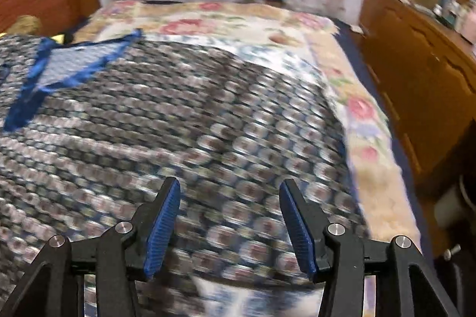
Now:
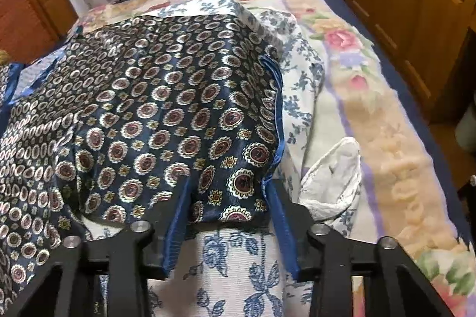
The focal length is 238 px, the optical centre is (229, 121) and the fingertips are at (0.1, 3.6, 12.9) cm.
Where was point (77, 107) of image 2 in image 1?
[169, 143]
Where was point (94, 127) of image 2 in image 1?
[210, 180]
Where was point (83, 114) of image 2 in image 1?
[188, 159]
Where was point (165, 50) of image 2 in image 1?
[263, 106]
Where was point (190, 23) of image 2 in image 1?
[280, 81]
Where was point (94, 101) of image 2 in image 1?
[196, 144]
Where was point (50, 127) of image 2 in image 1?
[127, 155]
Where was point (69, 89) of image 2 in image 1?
[137, 106]
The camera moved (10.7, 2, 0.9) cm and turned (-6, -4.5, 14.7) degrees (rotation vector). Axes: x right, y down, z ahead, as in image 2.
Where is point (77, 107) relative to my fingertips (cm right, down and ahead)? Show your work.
In image 1: (169, 143)
Lens distortion: too large to triangulate
Depth by eye ~ 18.8 cm
Right of the camera ~ -14.1 cm
Down from the camera ~ -1.3 cm
From the fingertips = (right, down, depth) - fingertips = (-14.1, -1.3, 18.8) - (0.1, 3.6, 12.9) = (-14.2, -4.9, 5.9) cm
If I closed now, would that point be between the fingertips? no
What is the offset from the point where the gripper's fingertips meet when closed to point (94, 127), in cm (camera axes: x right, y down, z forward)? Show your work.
In image 1: (210, 180)
Lens distortion: too large to triangulate
Depth by eye ~ 15.9 cm
Right of the camera ~ -10.2 cm
Down from the camera ~ 0.4 cm
From the fingertips = (right, down, depth) - fingertips = (-10.2, 0.4, 15.9) - (0.1, 3.6, 12.9) = (-10.3, -3.2, 3.0) cm
If I closed now, would that point be between the fingertips? no
